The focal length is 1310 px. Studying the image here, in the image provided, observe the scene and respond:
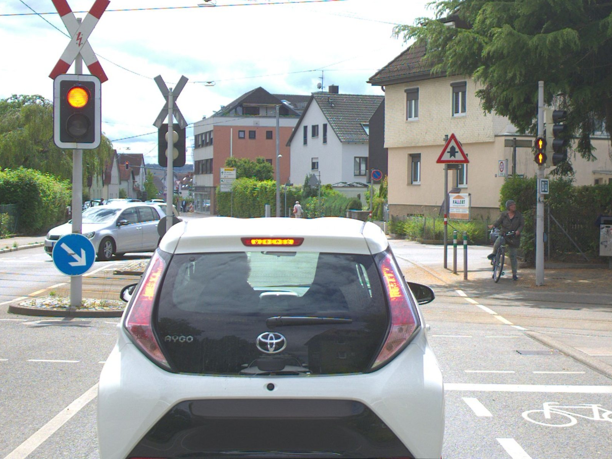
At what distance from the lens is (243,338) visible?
5921 mm

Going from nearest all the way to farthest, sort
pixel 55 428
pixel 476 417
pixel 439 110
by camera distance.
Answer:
pixel 55 428 < pixel 476 417 < pixel 439 110

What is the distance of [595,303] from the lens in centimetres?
2338

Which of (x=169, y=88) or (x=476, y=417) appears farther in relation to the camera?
(x=169, y=88)

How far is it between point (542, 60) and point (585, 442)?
18.3 m

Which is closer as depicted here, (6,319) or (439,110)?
(6,319)

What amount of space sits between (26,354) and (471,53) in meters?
15.8

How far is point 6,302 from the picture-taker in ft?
67.3

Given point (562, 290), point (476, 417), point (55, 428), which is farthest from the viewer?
point (562, 290)

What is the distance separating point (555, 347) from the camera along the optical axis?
51.8 ft

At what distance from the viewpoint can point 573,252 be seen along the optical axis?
2931cm

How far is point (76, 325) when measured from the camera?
16.5 metres

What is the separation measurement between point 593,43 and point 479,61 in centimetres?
263

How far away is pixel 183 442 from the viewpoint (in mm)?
5753

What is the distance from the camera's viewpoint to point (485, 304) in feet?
73.9

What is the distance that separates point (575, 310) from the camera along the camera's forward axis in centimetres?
2191

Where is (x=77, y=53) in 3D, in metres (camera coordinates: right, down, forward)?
(-3.14, -2.41, 18.09)

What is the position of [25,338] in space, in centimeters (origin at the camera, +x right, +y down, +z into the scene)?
(-320, 123, 1499)

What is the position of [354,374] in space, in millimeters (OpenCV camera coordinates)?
(219, 643, 5859)

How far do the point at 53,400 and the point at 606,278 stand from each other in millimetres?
18992

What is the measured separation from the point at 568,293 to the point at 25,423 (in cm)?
1694

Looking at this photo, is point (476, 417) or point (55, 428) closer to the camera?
point (55, 428)

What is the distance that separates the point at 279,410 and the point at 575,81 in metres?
22.2
